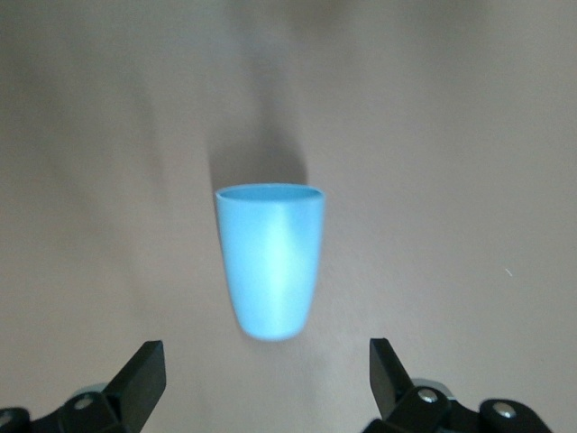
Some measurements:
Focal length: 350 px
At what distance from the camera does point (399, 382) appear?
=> 4.5 inches
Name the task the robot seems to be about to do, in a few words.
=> picking up a blue cup
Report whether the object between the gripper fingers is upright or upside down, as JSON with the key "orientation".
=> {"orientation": "upright"}
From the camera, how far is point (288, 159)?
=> 11.2 inches
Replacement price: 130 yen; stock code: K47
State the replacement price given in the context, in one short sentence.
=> The replacement price is 130 yen.
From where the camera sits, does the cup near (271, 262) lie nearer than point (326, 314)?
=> yep
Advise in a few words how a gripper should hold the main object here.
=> squeeze its sides gently
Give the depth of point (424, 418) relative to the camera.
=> 3.7 inches
